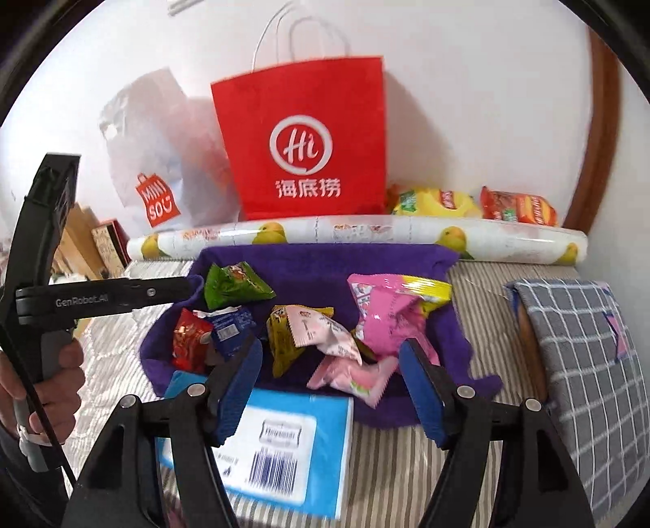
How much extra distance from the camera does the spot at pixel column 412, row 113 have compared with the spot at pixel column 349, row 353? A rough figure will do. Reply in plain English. Close to 12 centimetres.
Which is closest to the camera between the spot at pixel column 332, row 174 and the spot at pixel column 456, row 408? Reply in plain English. Going with the spot at pixel column 456, row 408.
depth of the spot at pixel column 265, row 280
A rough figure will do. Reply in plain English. 33 centimetres from the camera.
